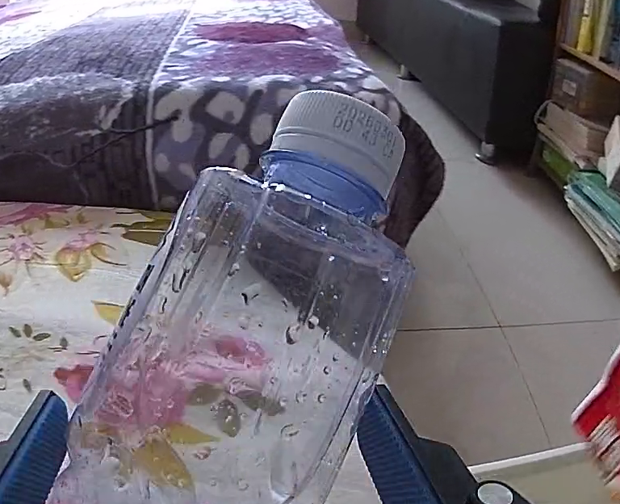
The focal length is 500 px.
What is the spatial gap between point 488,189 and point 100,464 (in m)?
1.19

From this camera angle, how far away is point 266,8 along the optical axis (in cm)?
95.5

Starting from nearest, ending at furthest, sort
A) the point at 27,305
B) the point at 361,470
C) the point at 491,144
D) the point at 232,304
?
the point at 232,304, the point at 361,470, the point at 27,305, the point at 491,144

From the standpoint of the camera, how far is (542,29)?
1.03m

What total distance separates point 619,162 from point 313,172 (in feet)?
3.04

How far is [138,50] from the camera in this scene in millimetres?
655

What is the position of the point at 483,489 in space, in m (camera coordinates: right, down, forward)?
(0.032, 0.040, 0.077)

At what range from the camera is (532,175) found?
1.25 meters

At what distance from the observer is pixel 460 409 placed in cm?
63.7

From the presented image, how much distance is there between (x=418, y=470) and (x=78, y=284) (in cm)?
35.5

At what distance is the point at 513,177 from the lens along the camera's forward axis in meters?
1.23

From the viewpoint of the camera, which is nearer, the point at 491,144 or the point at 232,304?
the point at 232,304

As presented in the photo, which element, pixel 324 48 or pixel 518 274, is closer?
pixel 324 48

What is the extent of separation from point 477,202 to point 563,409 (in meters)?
0.57

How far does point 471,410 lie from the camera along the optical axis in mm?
634

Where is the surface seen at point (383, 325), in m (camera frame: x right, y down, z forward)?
(0.016, 0.016, 0.109)

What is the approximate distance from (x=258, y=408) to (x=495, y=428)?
24.23 inches

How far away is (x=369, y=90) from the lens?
562 millimetres

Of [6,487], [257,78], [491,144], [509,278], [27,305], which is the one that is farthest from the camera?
[491,144]

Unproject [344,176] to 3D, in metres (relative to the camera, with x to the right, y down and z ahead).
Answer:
(0.008, -0.017, 0.114)

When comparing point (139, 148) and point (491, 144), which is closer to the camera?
point (139, 148)

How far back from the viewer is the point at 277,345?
0.10 m

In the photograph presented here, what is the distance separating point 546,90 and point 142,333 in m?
1.27
